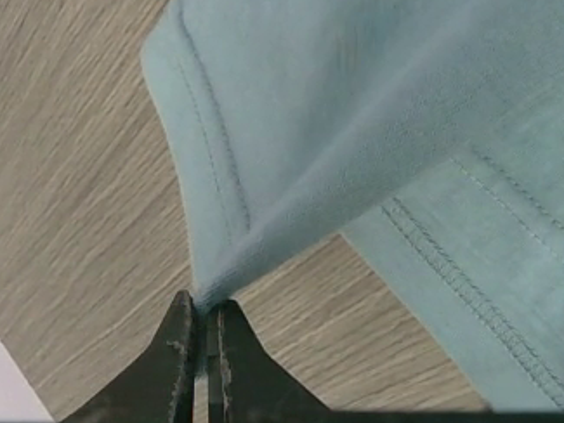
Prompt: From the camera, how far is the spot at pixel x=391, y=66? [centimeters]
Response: It's about 18.8 cm away.

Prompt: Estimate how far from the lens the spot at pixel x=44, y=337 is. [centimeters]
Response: 33.9 cm from the camera.

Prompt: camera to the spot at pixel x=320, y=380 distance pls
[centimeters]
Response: Looks like 24.7 cm.

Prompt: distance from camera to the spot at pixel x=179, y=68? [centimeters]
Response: 23.1 cm, roughly.

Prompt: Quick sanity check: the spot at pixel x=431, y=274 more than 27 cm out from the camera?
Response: No.

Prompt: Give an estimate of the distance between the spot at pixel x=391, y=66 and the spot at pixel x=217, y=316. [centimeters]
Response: 9.3 cm

